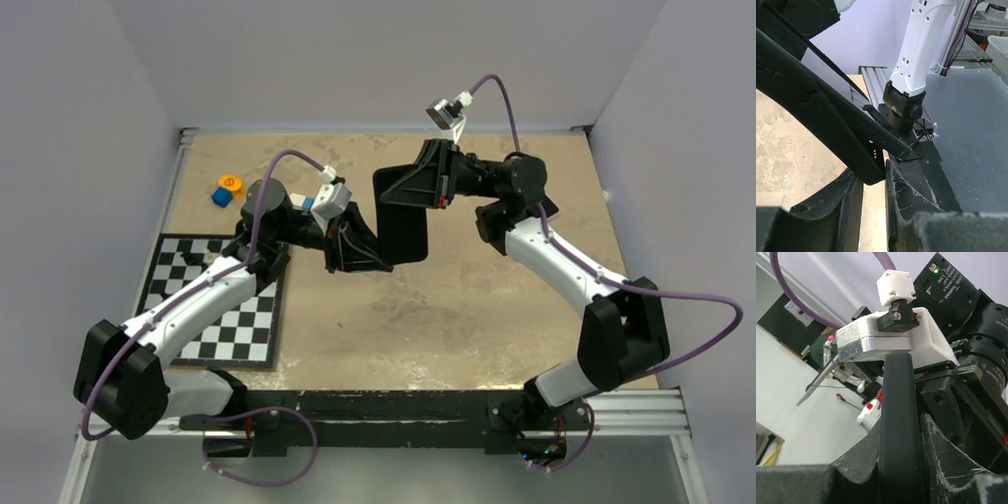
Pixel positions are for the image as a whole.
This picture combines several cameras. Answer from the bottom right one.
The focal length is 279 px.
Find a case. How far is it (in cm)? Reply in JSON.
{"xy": [899, 407], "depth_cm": 9.6}
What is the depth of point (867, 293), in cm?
89.5
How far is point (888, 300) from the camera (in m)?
0.171
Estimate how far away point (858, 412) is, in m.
3.224
